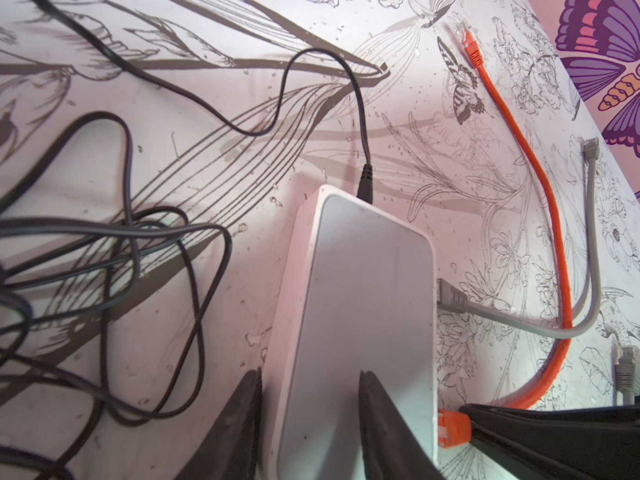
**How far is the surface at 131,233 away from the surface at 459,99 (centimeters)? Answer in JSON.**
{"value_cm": 27.0}

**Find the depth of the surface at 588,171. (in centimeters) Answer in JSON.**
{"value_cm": 36.6}

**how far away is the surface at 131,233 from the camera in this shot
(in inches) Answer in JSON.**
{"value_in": 3.6}

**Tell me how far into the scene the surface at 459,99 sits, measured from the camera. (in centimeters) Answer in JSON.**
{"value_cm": 24.5}

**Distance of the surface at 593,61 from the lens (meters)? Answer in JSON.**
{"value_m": 0.468}

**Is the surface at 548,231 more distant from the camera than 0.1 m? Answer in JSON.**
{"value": true}

